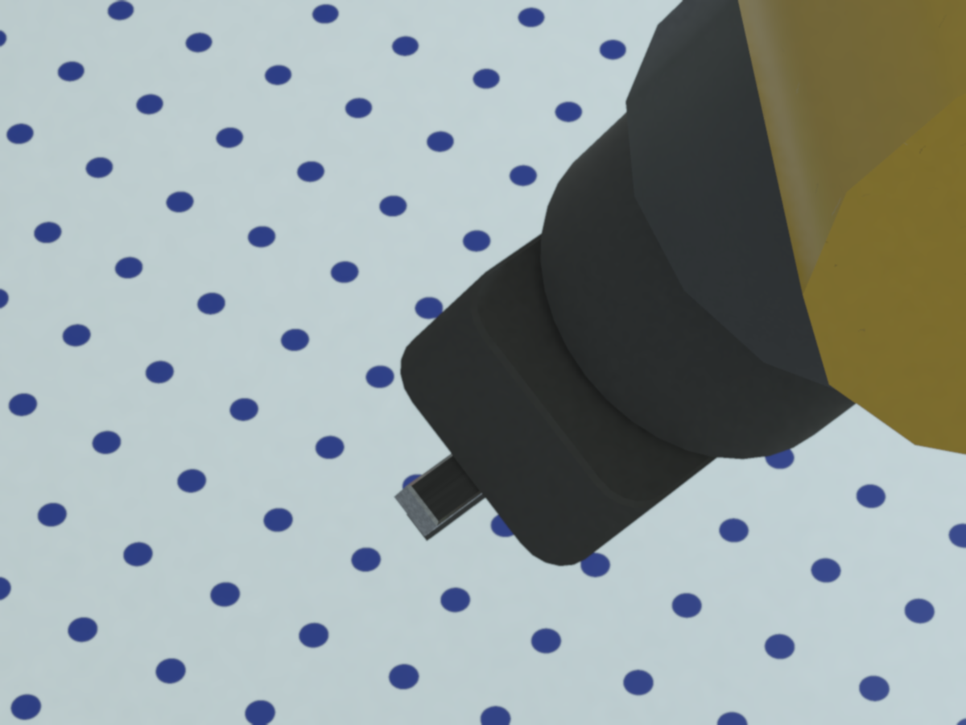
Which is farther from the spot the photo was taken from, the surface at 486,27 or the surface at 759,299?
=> the surface at 486,27
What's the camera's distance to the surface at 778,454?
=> approximately 2.23 metres
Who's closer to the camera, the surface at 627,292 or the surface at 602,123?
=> the surface at 627,292
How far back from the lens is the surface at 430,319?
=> approximately 2.30 metres
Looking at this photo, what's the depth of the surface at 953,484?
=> approximately 2.22 metres
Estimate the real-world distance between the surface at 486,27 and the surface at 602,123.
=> approximately 0.11 metres
